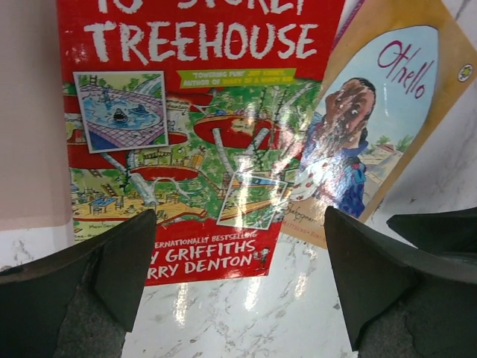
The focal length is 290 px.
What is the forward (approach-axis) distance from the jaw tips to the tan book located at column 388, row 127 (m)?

Close to 0.100 m.

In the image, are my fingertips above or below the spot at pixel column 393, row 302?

The fingertips appear above the spot at pixel column 393, row 302 in the image.

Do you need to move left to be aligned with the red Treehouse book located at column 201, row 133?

Yes

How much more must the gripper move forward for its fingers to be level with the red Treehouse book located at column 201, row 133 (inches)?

1.6 in from the fingertips.

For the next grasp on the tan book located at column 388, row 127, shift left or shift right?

Right, that's it.

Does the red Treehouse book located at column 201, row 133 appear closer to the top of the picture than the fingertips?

Yes.

